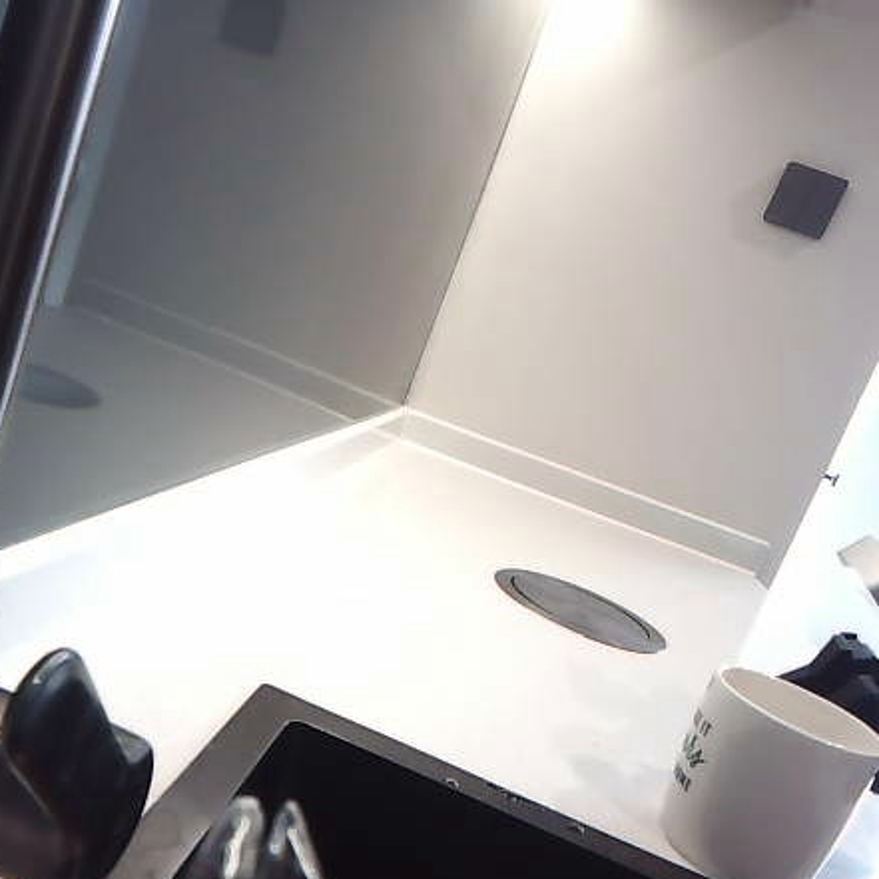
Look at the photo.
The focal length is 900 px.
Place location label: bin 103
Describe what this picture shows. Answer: A tilted view of a pale countertop corner with a round metal disc set into it, a white cup with writing on it, a black recessed basin and dark gripper parts along the bottom edge.
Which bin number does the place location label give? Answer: The label gives bin 103.
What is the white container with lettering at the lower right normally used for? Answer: Holding drinks
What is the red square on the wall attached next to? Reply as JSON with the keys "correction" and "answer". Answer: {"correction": "The square on the wall is dark grey, not red.", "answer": "It is on a plain wall with nothing right next to it."}
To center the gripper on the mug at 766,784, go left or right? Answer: Right
